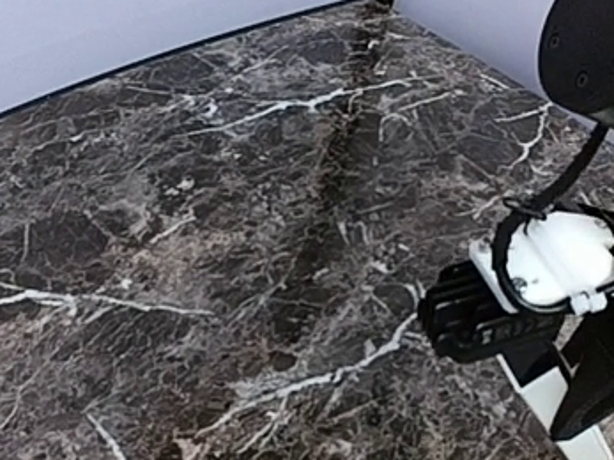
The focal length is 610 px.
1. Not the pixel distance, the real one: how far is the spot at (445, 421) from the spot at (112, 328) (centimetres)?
21.8 cm
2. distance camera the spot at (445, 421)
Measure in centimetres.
36.4 cm
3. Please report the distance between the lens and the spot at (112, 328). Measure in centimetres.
37.0 cm
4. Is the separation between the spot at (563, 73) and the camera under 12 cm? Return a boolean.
False
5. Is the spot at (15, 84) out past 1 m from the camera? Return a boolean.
False
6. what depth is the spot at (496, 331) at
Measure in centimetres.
21.3 cm
